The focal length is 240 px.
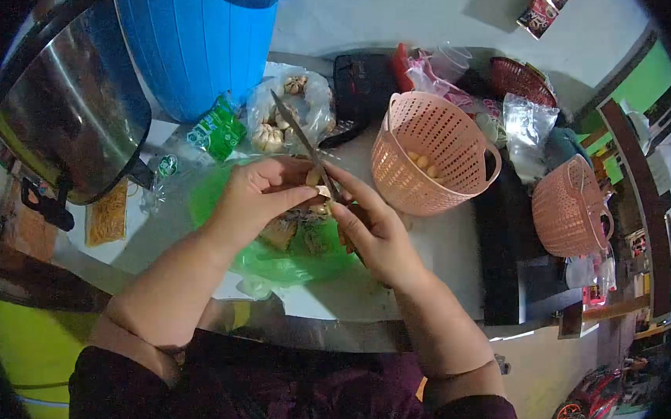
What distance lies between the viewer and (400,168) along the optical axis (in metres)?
0.289

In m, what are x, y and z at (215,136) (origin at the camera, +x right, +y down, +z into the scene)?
(-0.192, -0.118, 0.337)

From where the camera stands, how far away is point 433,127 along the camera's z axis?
1.270 feet

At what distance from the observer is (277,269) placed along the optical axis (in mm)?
279

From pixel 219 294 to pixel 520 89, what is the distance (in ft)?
2.077

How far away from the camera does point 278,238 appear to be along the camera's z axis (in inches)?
11.81

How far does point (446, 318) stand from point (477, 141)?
28.3 cm

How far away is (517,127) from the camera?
12.60 inches

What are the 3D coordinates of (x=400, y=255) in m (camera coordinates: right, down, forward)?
(0.066, 0.046, 0.234)

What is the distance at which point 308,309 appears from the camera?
29.4cm

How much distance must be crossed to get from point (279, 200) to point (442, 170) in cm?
32.3

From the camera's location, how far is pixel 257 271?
281 millimetres

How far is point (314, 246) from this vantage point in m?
0.319

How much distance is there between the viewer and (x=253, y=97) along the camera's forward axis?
353 mm

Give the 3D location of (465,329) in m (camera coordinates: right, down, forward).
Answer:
(0.159, 0.145, 0.233)
